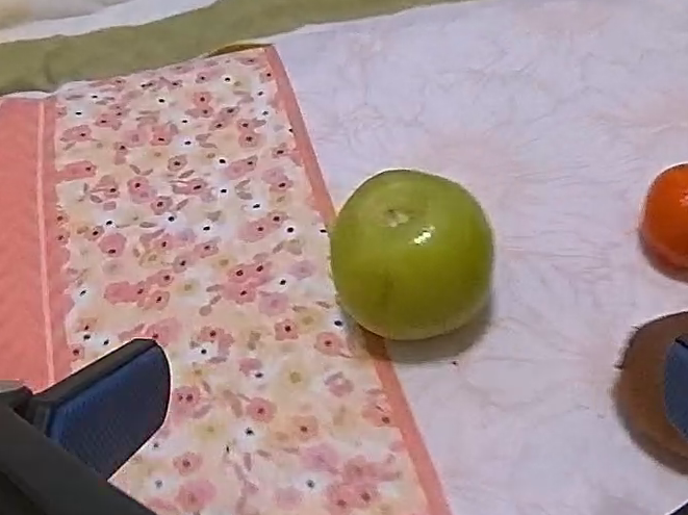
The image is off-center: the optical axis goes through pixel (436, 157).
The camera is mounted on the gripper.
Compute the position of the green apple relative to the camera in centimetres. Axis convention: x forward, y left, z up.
23.1, 0.2, -2.4
